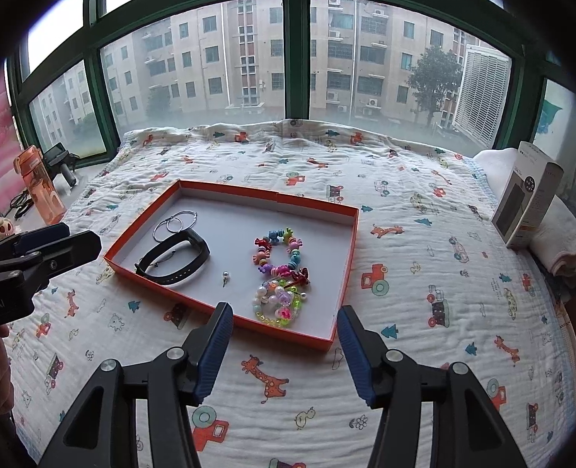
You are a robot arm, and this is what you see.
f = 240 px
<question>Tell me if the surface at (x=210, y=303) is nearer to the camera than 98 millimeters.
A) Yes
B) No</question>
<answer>B) No</answer>
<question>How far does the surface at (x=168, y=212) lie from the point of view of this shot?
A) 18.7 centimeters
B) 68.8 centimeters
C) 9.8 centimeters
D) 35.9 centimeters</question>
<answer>D) 35.9 centimeters</answer>
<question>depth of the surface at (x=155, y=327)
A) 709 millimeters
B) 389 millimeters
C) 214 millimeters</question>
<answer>C) 214 millimeters</answer>
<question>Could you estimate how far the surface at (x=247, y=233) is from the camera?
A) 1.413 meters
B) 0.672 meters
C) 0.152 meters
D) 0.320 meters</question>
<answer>D) 0.320 meters</answer>
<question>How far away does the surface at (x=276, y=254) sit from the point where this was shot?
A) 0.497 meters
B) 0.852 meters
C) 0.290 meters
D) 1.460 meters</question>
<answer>C) 0.290 meters</answer>
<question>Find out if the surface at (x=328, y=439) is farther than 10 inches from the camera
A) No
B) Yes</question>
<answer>A) No</answer>
